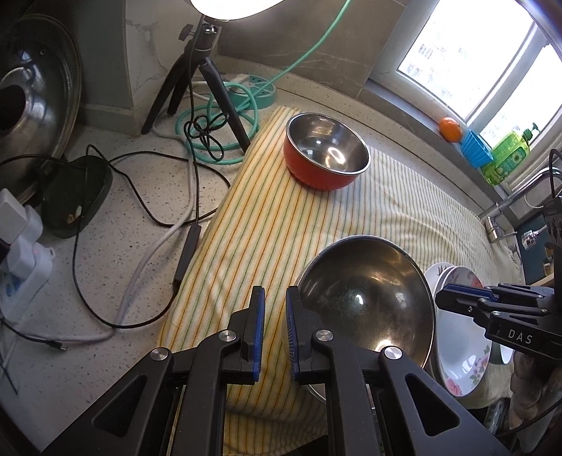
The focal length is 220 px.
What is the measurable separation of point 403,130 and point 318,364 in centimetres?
57.1

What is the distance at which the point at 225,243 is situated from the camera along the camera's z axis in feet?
0.715

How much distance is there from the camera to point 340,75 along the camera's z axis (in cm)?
41.0

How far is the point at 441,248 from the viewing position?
1.009ft

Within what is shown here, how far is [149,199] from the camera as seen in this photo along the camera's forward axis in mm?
251

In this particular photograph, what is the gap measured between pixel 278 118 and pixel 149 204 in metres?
0.238

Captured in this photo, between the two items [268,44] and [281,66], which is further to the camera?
[281,66]

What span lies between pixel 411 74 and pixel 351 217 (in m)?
0.538

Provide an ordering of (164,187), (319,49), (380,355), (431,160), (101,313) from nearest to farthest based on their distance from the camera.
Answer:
(380,355) < (101,313) < (164,187) < (319,49) < (431,160)

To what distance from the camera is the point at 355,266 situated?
0.183 m

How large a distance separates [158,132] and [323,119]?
258 mm

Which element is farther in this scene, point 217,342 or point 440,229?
point 440,229

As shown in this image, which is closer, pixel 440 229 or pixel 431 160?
pixel 440 229

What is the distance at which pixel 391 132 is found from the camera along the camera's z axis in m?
0.477

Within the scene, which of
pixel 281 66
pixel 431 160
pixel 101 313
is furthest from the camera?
pixel 431 160

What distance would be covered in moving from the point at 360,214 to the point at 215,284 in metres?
0.202

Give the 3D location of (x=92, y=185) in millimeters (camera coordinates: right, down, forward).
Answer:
(-259, -62, 222)

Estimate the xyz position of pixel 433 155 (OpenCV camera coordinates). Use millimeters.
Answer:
(412, -199, 479)

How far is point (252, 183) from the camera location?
25.8 cm

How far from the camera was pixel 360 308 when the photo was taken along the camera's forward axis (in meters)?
0.176

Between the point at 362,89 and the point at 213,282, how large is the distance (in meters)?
0.506

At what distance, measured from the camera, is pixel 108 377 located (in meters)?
0.142

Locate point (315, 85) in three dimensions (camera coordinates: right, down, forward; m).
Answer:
(0.082, -0.331, 0.436)
